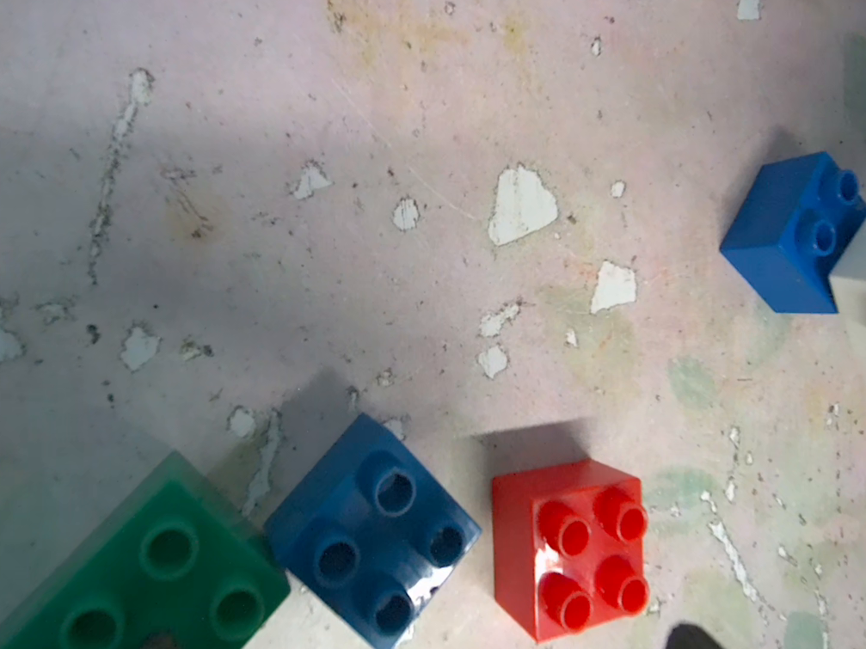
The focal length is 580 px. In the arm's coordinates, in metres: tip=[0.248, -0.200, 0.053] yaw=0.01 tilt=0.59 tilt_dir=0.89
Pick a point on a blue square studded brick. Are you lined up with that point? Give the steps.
Blue square studded brick: pixel (369, 530)
Where the gripper would land: (385, 583)
Offset right in the picture ≈ -0.003 m
Offset up in the picture ≈ 0.009 m
Picture right, in the arm's axes = (cos(yaw), sin(yaw)) = (cos(0.01), sin(0.01)) = (1.000, 0.010)
Picture up, in the arm's axes = (-sin(yaw), cos(yaw)) = (-0.010, 1.000)
Move = offset right · picture right + offset up · picture up = -0.003 · (1.000, 0.010) + 0.009 · (-0.010, 1.000) = (-0.003, 0.009) m
New position = tip + move = (0.248, -0.200) + (-0.003, 0.009) = (0.245, -0.191) m
Distance to move = √((-0.003)² + 0.009²) = 0.009 m
Lined up (within 0.02 m)? 0.009 < 0.02, so yes
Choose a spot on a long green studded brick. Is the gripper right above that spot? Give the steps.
Long green studded brick: pixel (175, 569)
Where the gripper would land: (385, 583)
Offset right in the picture ≈ -0.038 m
Offset up in the picture ≈ 0.009 m
Picture right, in the arm's axes = (cos(yaw), sin(yaw)) = (cos(0.01), sin(0.01)) = (1.000, 0.010)
Picture up, in the arm's axes = (-sin(yaw), cos(yaw)) = (-0.010, 1.000)
Move = offset right · picture right + offset up · picture up = -0.038 · (1.000, 0.010) + 0.009 · (-0.010, 1.000) = (-0.038, 0.009) m
New position = tip + move = (0.248, -0.200) + (-0.038, 0.009) = (0.210, -0.191) m
Distance to move = √((-0.038)² + 0.009²) = 0.039 m
Lined up (within 0.02 m)? 0.039 ≥ 0.02, so no
